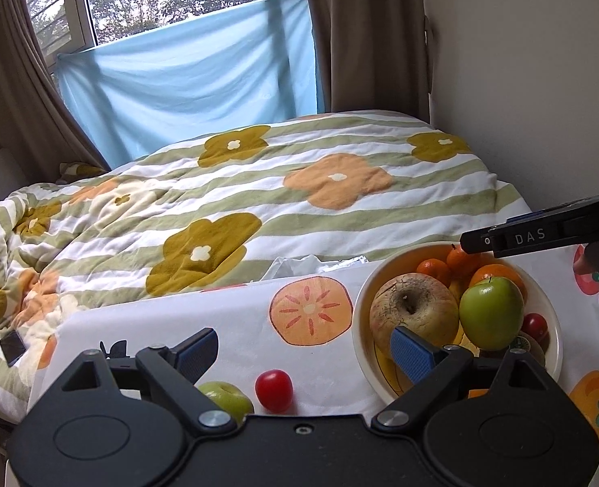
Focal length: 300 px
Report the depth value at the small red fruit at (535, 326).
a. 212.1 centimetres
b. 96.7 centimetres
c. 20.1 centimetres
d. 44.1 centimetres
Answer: c
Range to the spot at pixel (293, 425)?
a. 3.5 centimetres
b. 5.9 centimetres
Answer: b
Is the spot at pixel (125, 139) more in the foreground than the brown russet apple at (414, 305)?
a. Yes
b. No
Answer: b
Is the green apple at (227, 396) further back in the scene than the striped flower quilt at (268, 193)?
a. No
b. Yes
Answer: a
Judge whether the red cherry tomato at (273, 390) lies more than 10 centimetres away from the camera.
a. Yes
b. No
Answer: a
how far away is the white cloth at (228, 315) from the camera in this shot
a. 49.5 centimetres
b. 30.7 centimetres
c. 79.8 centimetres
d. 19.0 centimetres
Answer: b
